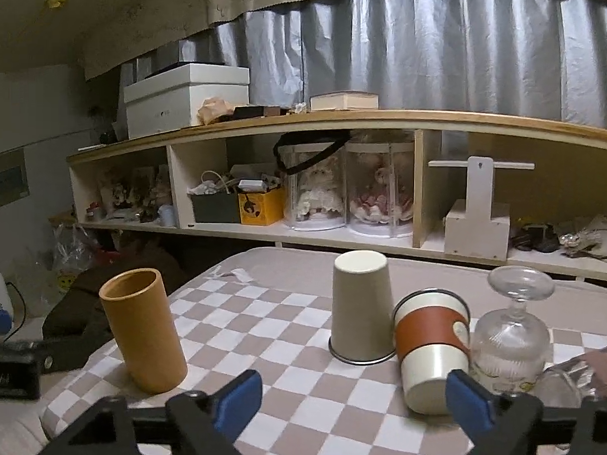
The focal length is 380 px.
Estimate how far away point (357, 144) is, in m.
0.81
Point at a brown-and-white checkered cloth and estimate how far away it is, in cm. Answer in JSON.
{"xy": [330, 418], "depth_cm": 33.5}
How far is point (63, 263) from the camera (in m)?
1.11
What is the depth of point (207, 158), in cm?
107.1
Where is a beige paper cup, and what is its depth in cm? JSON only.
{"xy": [361, 338], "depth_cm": 40.0}
